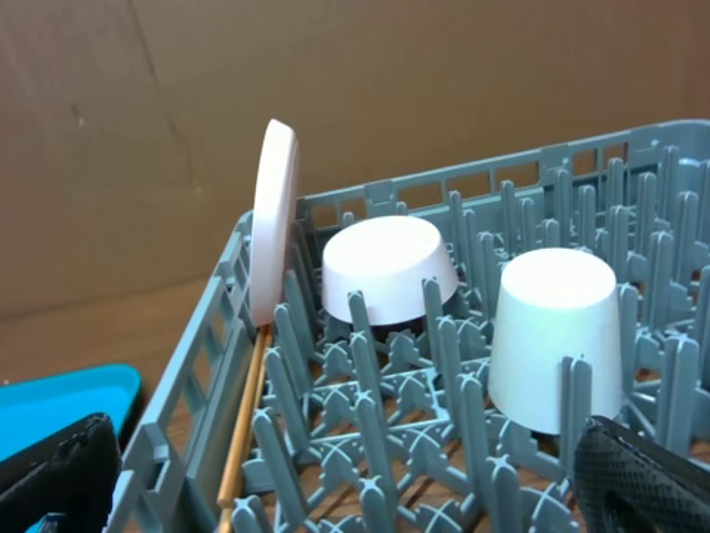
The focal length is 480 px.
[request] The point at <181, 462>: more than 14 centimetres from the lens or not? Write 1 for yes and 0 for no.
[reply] 1
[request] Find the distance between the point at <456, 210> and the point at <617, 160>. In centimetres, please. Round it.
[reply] approximately 18 centimetres
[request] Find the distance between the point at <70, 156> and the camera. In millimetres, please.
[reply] approximately 555 millimetres
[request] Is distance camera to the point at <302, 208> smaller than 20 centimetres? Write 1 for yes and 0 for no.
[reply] 0
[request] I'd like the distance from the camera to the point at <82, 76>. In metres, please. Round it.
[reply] approximately 0.52 metres
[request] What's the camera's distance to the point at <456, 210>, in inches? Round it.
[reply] approximately 19 inches
